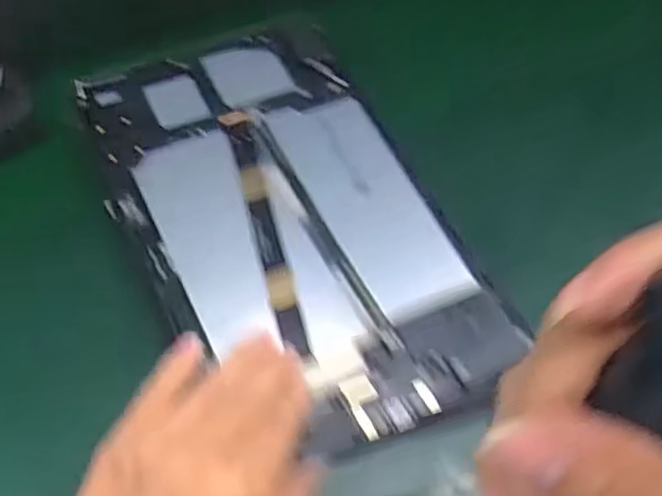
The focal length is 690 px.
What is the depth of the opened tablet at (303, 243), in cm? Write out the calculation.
Opposite edges: (160, 59), (421, 427)
Physical span ≈ 22.8 cm
Apparent span = √((421 − 160)² + (427 − 59)²) = 451 px
Distance from the camera = focal length × physical span ÷ apparent span = 690 × 22.8 ÷ 451 = 34.9 cm
